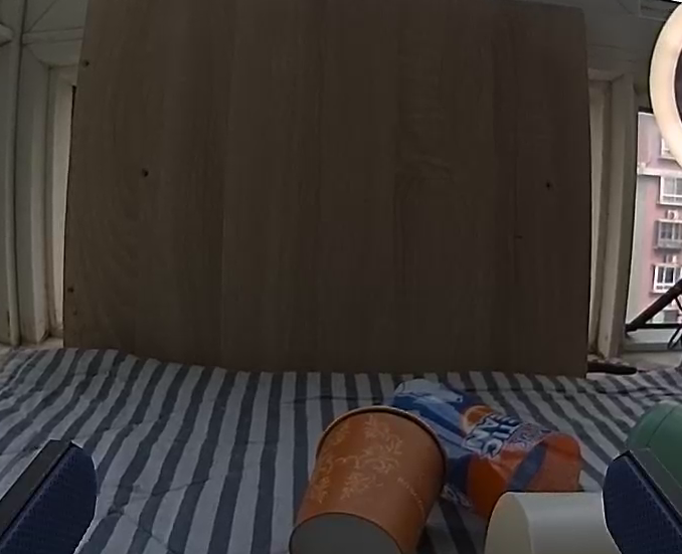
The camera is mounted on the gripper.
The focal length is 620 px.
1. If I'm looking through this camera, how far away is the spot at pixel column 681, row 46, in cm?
It's 57.2 centimeters away.
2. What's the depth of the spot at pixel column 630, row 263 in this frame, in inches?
Its depth is about 27.6 inches.
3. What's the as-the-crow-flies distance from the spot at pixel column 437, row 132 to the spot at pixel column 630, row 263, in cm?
Roughly 30.5 centimeters in a straight line.
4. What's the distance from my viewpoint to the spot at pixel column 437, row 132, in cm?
The spot at pixel column 437, row 132 sits about 60.6 centimeters away.
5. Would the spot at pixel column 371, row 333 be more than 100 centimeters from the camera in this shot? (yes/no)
No
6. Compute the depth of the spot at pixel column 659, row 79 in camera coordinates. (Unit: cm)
Around 60.1 centimeters.
